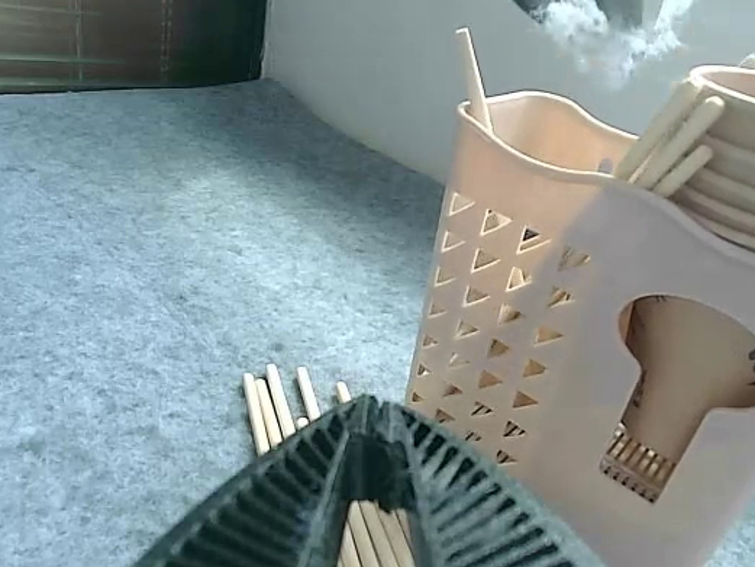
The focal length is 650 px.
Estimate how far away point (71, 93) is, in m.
0.62
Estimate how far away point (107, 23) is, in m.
0.65
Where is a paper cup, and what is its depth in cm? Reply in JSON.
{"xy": [705, 363], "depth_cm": 20.7}
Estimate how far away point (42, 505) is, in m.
0.25
